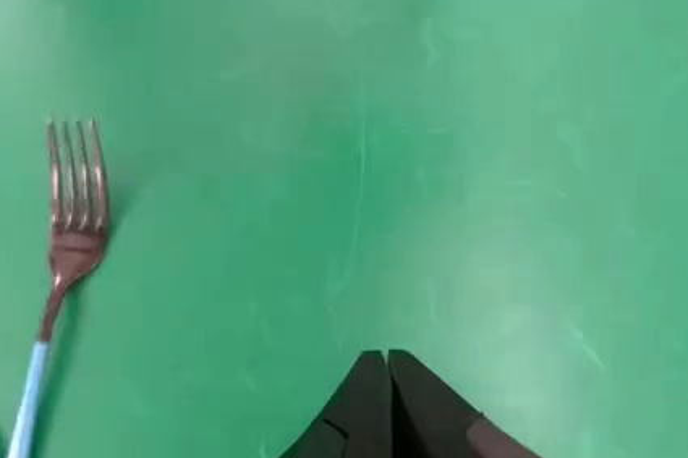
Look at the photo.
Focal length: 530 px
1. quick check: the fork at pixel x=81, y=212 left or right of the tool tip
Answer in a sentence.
To line up with the fork at pixel x=81, y=212, the gripper must shift left.
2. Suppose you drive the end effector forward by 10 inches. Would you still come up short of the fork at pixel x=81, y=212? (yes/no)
No.
